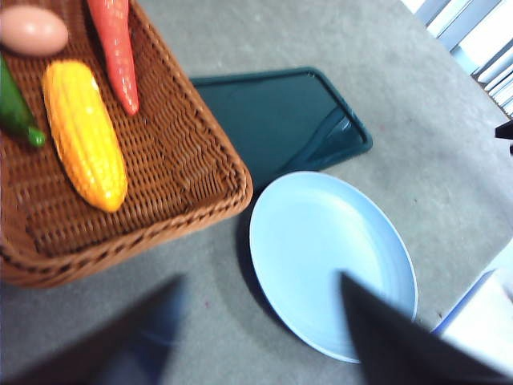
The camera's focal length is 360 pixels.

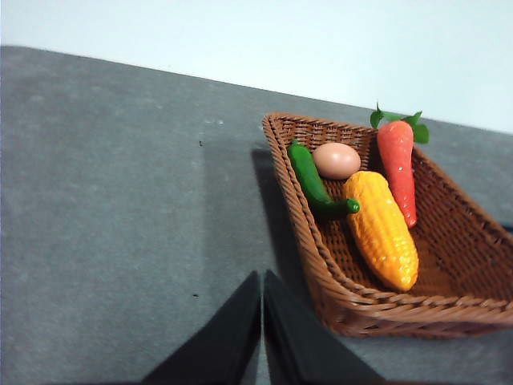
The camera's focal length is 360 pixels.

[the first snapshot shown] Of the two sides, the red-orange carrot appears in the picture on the left.
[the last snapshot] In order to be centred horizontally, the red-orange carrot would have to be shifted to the left.
